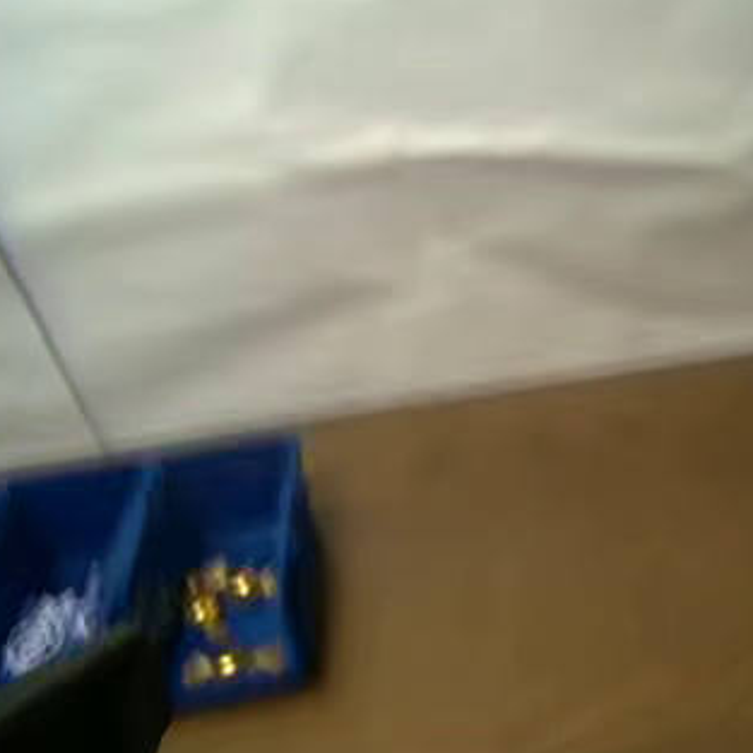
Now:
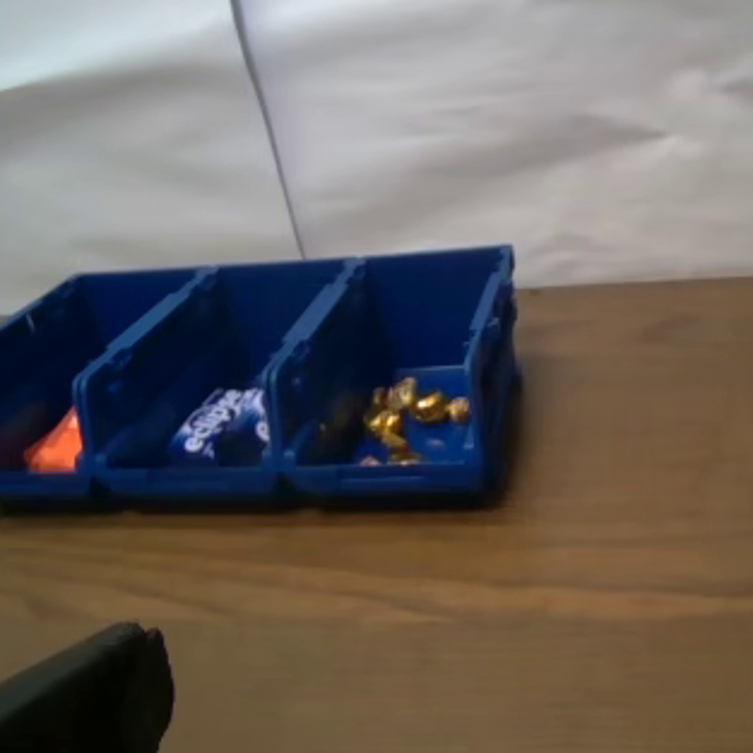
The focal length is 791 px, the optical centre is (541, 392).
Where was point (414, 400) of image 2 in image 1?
[227, 578]
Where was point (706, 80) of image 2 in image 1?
[450, 246]
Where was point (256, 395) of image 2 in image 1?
[77, 611]
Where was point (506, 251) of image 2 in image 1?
[293, 443]
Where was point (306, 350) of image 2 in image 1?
[127, 582]
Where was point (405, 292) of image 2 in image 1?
[202, 475]
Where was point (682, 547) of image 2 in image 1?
[470, 700]
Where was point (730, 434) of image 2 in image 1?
[500, 574]
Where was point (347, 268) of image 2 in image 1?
[145, 477]
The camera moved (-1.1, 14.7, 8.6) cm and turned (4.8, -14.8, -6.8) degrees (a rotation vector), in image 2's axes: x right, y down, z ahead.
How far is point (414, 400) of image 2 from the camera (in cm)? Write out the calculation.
Same point in image 1: (227, 578)
Lens distortion: small
Without the rotation = (227, 578) rotated by (-4.8, 14.8, 6.8) degrees = (419, 609)
Shift in y = 609 - 400 = 209 px
Pixels from centre = 609 - 392 = 217 px
Depth = (focal length * move down - pixels from centre * move ahead) / shift = (791 * 14.7 - 217 * 8.6) / 209 = (11627.7 - 1866.2) / 209 = 9761.5 / 209 = 46.7 cm
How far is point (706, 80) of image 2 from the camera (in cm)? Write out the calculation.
Same point in image 1: (450, 246)
Lens distortion: small
Without the rotation = (450, 246) rotated by (-4.8, 14.8, 6.8) degrees = (669, 316)
Shift in y = 316 - 80 = 236 px
Pixels from centre = 316 - 392 = -76 px
Depth = (focal length * move down - pixels from centre * move ahead) / shift = (791 * 14.7 - (-76) * 8.6) / 236 = (11627.7 - (-653.6)) / 236 = 12281.3 / 236 = 52.0 cm
